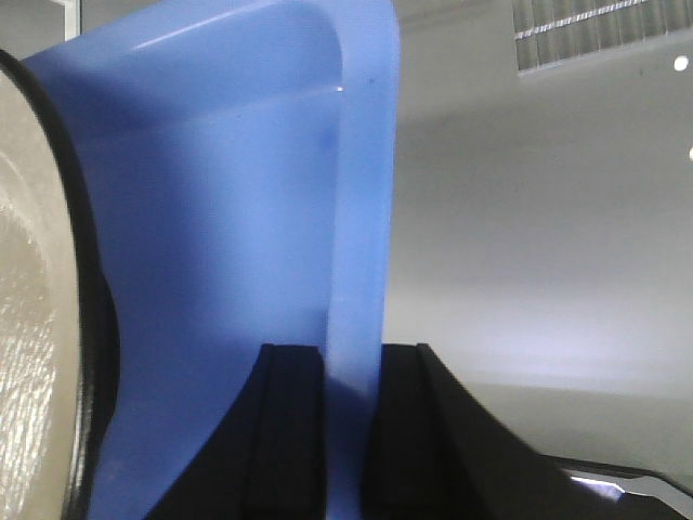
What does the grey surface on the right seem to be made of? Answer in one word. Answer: Metal
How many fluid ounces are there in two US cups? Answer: 16 fluid ounces
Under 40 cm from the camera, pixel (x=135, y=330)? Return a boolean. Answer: true
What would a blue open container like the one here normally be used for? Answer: Holding or carrying things
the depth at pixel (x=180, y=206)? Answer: roughly 19.9 cm
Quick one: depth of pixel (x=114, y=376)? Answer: roughly 17.1 cm
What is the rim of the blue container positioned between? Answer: Two black gripper fingers
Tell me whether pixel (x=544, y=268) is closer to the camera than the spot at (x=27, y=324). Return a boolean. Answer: false
